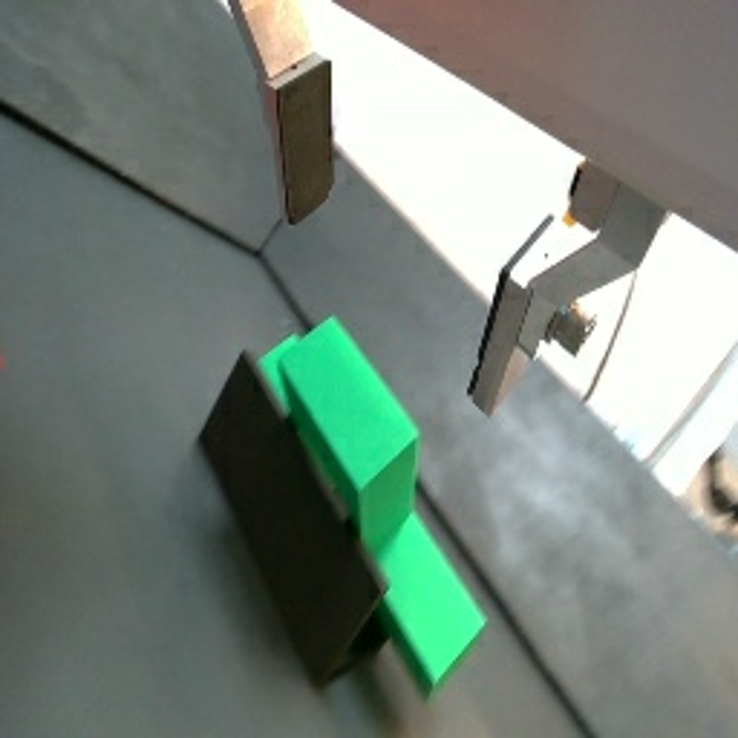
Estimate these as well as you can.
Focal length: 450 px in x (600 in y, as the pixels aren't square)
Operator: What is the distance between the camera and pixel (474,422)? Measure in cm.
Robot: 46.2 cm.
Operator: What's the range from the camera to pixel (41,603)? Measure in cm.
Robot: 14.1 cm.
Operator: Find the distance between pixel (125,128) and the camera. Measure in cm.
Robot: 42.4 cm.
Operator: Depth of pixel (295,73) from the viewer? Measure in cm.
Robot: 13.7 cm.
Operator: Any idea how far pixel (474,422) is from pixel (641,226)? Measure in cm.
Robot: 38.9 cm.
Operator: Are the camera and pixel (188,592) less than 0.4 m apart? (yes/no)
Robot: Yes.
